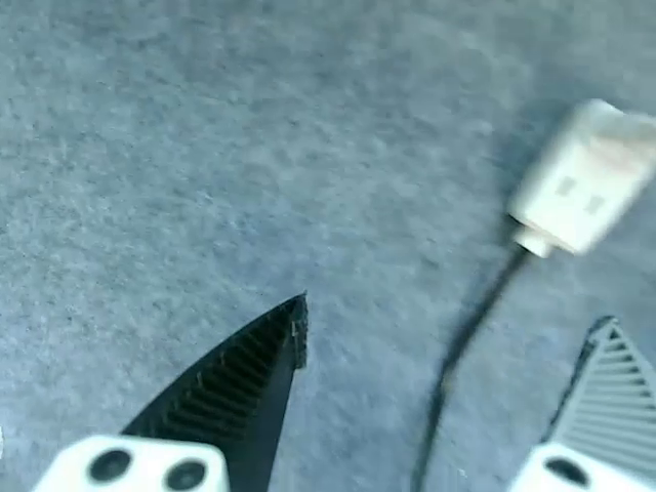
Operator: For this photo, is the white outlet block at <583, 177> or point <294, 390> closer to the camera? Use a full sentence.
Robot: Of point <294, 390> and the white outlet block at <583, 177>, the one nearer the lens is the white outlet block at <583, 177>.
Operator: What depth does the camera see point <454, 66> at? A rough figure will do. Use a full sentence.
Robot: Point <454, 66> is at a depth of 181 mm.
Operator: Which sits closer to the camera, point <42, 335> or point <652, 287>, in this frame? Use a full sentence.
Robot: Looking at point <42, 335> and point <652, 287>, the camera sits closer to point <652, 287>.
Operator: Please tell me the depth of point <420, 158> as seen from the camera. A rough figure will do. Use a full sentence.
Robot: Relative to the camera, point <420, 158> sits at a depth of 189 mm.
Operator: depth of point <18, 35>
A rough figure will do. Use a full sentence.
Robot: The distance from the camera to point <18, 35> is 198 mm.
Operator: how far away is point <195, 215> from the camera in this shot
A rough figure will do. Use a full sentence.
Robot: The depth of point <195, 215> is 205 mm.
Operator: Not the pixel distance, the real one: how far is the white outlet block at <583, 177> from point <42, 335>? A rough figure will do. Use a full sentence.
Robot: Measured in 3D, the distance from the white outlet block at <583, 177> to point <42, 335> is 247 mm.
